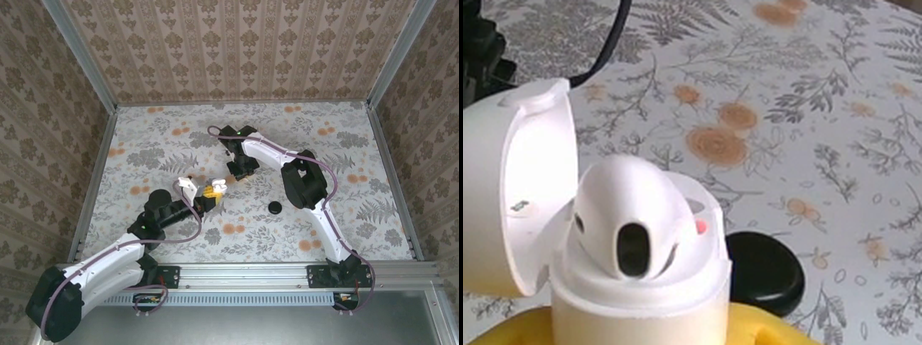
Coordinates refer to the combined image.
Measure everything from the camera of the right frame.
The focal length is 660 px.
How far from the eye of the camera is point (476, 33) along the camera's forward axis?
0.206m

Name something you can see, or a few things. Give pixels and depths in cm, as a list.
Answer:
- disc (770, 276): 33.1 cm
- small white plastic charging case (635, 322): 6.7 cm

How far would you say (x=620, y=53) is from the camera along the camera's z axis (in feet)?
1.609

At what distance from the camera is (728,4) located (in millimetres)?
597

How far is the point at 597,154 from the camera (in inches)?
15.55

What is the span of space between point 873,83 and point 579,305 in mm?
504

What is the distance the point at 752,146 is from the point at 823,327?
139 mm

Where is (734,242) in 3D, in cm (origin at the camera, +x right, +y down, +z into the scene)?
(2.0, 3.5, 34.2)

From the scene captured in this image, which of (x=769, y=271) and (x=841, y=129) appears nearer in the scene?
(x=769, y=271)

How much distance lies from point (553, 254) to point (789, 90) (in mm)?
444

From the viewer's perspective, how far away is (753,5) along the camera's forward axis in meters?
0.605

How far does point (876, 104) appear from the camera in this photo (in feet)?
1.698

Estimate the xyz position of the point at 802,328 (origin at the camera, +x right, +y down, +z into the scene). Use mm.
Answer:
(53, 75, 336)

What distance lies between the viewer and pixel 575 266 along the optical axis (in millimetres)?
70

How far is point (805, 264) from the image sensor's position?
369 mm

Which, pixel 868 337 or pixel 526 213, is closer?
pixel 526 213

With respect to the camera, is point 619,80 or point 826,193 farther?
point 619,80

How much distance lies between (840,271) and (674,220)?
0.314m
